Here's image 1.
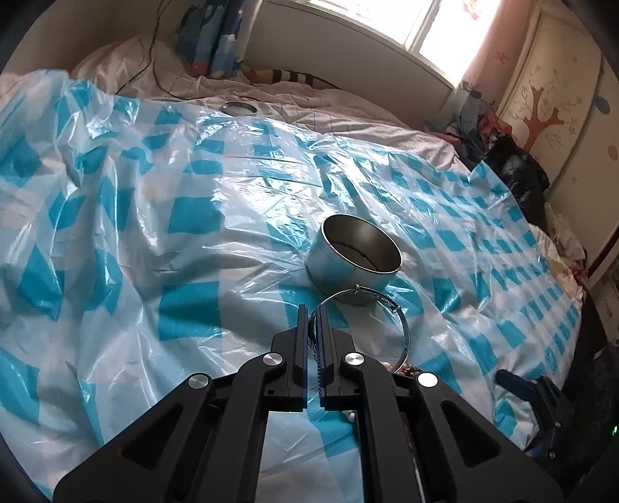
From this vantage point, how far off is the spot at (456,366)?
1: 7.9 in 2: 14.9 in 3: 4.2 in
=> 1
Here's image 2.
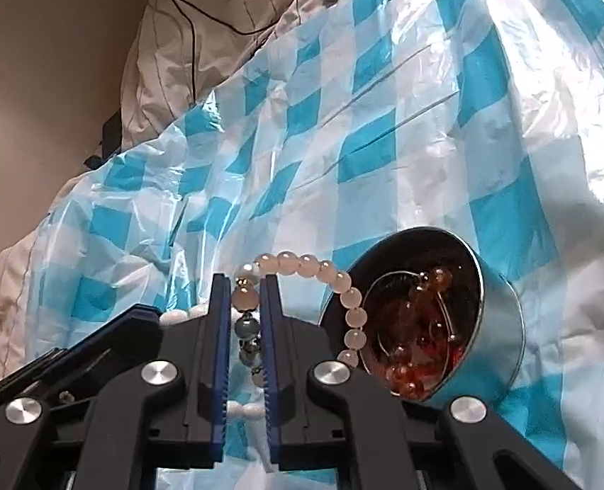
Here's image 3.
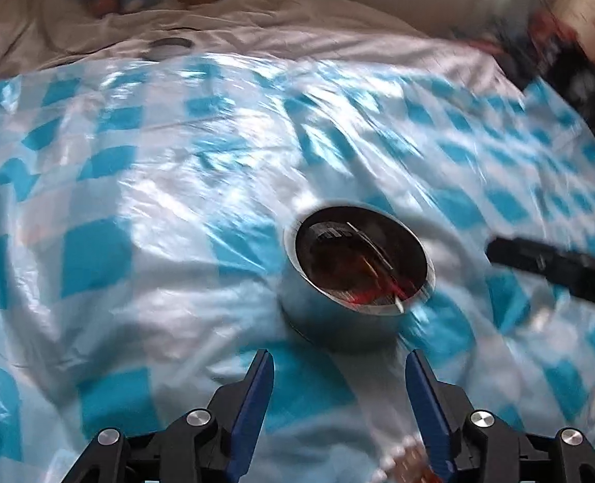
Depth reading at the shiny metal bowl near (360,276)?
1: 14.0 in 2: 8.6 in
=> 2
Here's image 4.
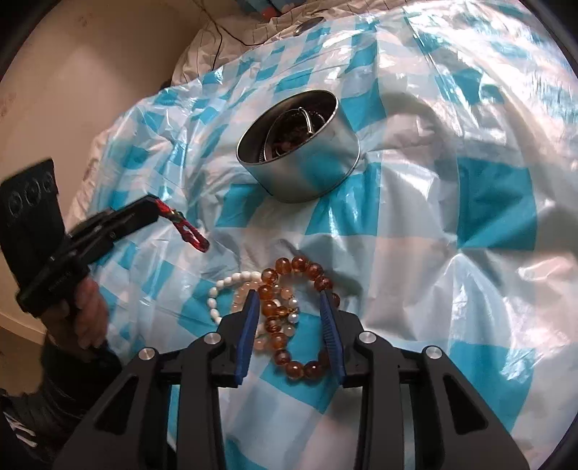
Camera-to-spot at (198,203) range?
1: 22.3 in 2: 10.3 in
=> 2
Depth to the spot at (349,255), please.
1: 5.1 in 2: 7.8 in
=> 1
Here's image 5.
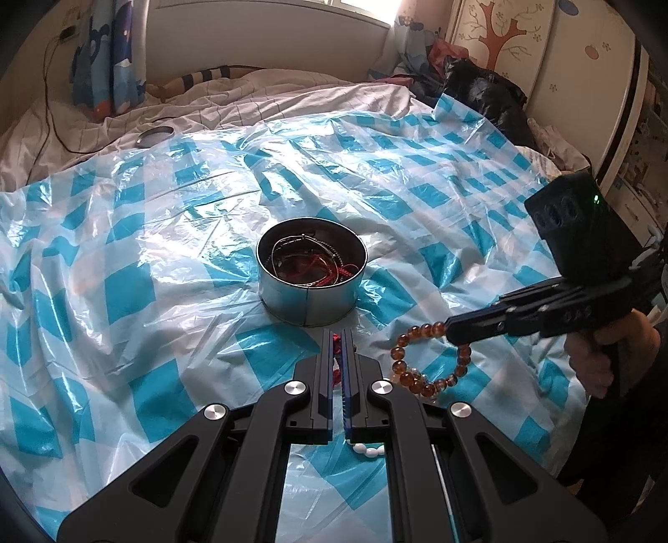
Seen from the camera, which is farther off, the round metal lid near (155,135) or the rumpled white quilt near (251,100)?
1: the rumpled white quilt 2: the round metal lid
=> 1
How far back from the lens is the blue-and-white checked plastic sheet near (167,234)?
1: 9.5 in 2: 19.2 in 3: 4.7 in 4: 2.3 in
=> 1
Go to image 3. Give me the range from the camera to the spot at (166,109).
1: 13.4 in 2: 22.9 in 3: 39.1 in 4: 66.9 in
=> 1
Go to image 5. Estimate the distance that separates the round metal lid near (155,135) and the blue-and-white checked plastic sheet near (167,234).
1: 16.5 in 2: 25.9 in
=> 1
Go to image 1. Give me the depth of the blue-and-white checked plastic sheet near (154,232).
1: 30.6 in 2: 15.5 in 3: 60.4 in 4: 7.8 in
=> 4
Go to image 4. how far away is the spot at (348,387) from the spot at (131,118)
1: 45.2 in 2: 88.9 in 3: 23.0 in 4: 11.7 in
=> 3
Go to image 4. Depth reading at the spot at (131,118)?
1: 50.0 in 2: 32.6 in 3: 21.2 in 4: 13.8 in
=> 4
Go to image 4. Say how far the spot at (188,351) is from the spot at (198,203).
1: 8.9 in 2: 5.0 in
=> 1
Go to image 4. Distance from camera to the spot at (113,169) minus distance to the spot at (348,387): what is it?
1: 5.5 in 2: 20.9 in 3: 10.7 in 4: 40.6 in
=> 3
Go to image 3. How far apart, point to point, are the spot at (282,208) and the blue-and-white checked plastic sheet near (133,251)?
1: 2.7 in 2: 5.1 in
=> 2
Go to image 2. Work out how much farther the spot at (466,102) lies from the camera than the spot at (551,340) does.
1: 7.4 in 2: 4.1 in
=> 2
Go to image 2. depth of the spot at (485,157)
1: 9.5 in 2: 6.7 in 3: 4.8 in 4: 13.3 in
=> 1
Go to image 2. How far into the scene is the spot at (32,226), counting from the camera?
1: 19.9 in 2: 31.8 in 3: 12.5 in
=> 2
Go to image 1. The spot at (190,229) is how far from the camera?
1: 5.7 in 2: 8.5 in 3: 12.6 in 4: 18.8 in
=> 2
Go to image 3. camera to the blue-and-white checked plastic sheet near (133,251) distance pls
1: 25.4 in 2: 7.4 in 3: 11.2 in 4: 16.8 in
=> 2
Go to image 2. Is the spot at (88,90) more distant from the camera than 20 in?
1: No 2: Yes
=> 2
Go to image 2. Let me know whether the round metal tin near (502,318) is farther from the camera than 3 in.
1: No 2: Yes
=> 2
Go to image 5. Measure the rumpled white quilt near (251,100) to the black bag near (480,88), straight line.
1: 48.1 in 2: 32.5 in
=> 2
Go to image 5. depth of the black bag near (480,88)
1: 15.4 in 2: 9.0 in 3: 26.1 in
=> 3
